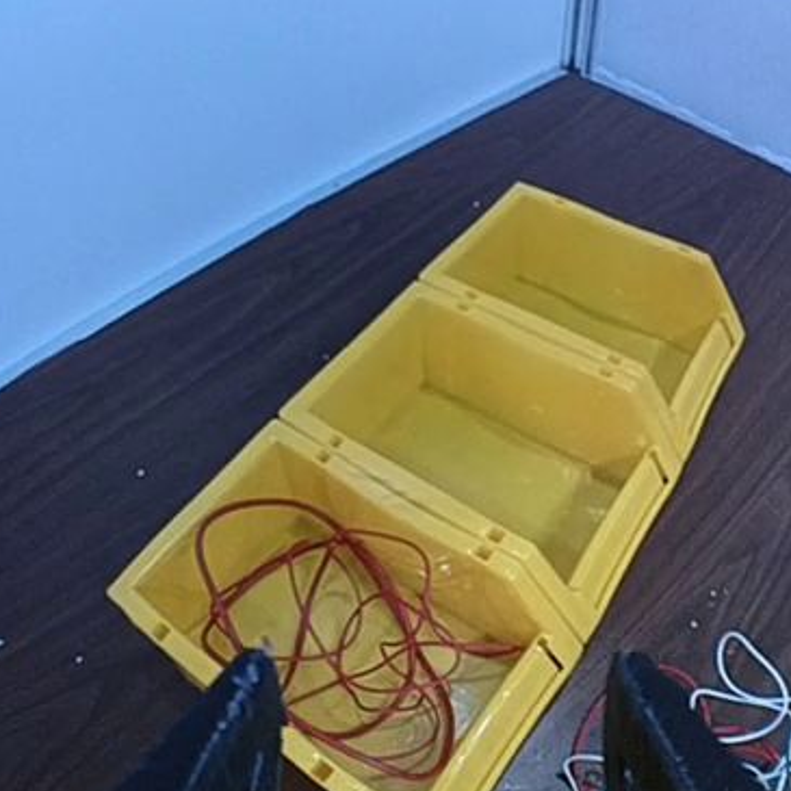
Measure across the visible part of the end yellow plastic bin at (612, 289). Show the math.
Physical span ≈ 18.2 cm
Edge pixels: (486, 213), (723, 377)
Span in the image = sqrt((723 - 486)^2 + (377 - 213)^2) = 288 px
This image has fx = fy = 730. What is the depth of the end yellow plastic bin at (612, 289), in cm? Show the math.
Distance = focal length * physical span / span in the image = 730 * 18.2 / 288 = 46.1 cm
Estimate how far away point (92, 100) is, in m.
0.442
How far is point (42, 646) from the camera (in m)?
0.330
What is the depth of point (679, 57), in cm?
73.7
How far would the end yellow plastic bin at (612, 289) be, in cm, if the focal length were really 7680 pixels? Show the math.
Distance = focal length * physical span / span in the image = 7680 * 18.2 / 288 = 485.3 cm
